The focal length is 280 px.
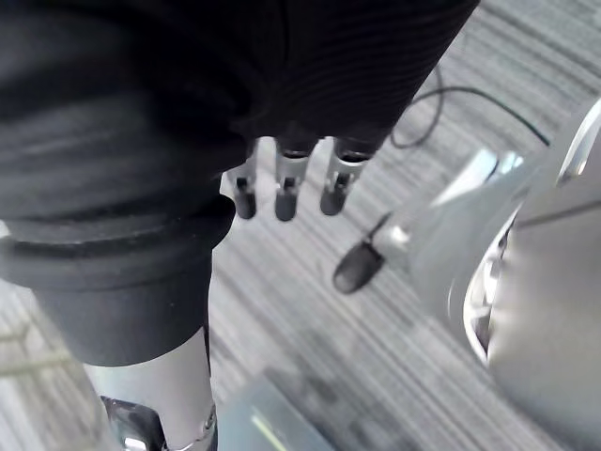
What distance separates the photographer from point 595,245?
0.458 ft

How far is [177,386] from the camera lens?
0.07 meters

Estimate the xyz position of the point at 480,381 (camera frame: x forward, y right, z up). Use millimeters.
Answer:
(532, 354, -268)

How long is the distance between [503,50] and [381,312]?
0.56 meters

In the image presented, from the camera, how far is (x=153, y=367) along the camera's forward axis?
0.219ft

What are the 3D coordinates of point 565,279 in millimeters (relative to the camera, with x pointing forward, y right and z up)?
(150, 147, -22)

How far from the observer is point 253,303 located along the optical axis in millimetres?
676

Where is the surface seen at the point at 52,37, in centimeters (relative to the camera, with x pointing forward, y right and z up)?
(3.1, -2.7, 2.3)

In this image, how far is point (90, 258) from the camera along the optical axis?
0.05 meters

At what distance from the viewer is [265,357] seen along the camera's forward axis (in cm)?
66.4

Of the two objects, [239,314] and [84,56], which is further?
[239,314]

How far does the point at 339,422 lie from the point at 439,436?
196 millimetres

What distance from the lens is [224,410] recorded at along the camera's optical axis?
1.367ft

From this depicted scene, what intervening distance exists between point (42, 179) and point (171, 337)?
0.04 m

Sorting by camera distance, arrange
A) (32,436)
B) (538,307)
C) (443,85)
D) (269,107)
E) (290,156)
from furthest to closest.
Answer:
(32,436) > (443,85) > (538,307) > (290,156) > (269,107)

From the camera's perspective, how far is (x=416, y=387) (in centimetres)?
56.7

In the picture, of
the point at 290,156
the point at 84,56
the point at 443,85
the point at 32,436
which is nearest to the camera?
the point at 84,56

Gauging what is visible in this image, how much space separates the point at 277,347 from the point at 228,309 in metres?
0.15

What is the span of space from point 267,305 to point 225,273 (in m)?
0.13

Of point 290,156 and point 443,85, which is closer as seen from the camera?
point 290,156

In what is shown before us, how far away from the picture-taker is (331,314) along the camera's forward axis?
618 millimetres

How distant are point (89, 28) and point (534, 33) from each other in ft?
2.50
